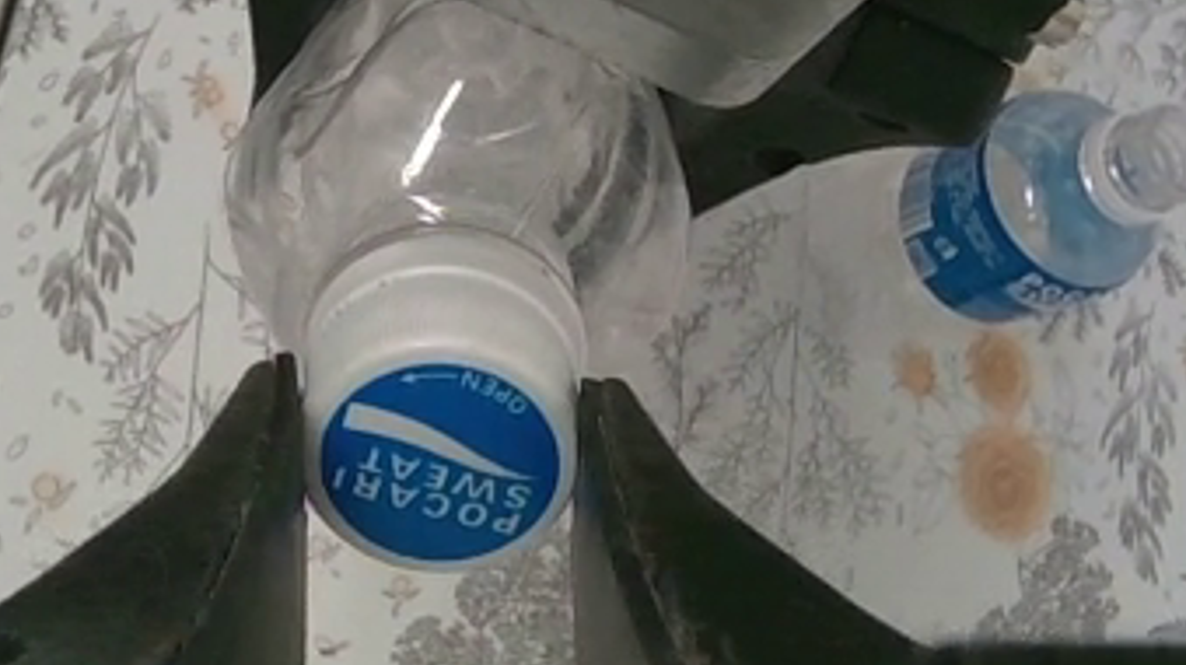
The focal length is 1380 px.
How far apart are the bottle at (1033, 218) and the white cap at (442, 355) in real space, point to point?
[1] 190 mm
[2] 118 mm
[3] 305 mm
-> [3]
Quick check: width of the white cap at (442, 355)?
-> 27 mm
